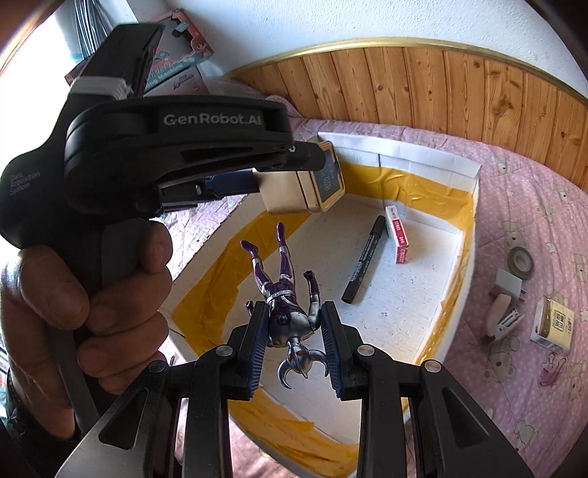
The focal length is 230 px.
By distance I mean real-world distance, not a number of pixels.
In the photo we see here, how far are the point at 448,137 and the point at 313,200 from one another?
1.498ft

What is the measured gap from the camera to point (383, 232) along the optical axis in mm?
302

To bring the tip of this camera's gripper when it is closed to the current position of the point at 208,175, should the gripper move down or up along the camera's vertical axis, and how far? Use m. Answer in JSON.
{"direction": "up", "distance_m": 0.069}

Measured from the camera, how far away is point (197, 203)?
16.0 centimetres

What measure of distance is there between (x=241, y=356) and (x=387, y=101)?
0.59 meters

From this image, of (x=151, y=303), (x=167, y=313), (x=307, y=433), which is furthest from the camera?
(x=167, y=313)

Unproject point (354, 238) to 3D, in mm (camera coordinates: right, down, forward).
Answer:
(86, -15, 313)

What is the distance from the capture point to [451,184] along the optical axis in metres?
0.21

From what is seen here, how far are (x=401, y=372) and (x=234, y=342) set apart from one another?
0.07 metres

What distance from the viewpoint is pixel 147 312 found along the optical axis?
8.5 centimetres

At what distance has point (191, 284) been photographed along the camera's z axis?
224 mm

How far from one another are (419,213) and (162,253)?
30.6 centimetres

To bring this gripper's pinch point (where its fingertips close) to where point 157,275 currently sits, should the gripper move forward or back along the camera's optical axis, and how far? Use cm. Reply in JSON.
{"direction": "back", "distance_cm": 3.5}

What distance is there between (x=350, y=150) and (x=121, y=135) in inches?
11.17

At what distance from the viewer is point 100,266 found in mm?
71

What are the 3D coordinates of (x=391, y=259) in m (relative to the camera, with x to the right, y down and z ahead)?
(0.127, 0.013, 0.276)

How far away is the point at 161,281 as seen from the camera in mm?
97

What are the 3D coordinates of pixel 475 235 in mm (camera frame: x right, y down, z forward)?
(140, -11, 133)

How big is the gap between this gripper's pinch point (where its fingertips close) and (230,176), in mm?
108

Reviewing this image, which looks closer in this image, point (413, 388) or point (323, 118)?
point (413, 388)

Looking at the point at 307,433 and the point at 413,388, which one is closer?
the point at 413,388

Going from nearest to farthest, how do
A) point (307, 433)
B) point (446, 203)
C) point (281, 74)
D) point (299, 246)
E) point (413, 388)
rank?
point (413, 388) → point (307, 433) → point (446, 203) → point (299, 246) → point (281, 74)

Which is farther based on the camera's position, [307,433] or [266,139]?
[307,433]

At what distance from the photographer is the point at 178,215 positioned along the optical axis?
20.85 inches

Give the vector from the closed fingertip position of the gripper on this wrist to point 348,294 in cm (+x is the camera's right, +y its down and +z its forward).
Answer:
(6.3, 1.7, 12.8)

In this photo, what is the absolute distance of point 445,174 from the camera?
0.676 feet

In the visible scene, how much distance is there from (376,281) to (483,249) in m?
0.17
